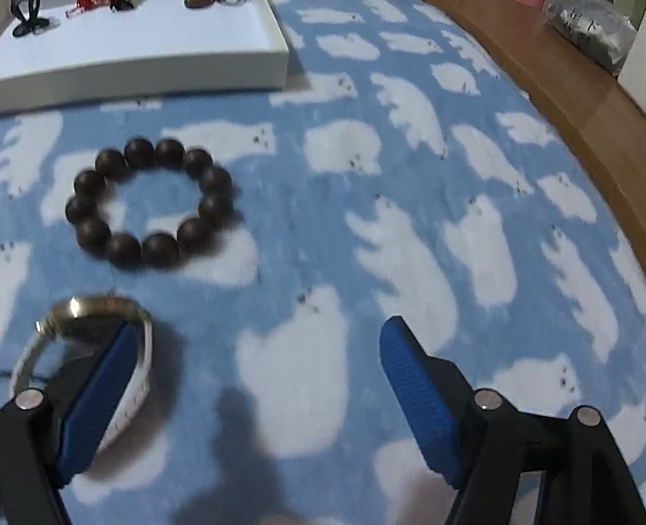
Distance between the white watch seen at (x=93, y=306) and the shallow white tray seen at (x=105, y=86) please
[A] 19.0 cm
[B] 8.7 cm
[A]
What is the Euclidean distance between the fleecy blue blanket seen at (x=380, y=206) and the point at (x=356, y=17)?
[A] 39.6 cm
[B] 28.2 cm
[B]
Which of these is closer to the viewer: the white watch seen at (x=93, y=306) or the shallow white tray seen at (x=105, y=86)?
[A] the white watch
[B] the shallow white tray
[A]
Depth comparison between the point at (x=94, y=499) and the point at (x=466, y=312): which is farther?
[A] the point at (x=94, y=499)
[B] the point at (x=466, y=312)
[B]
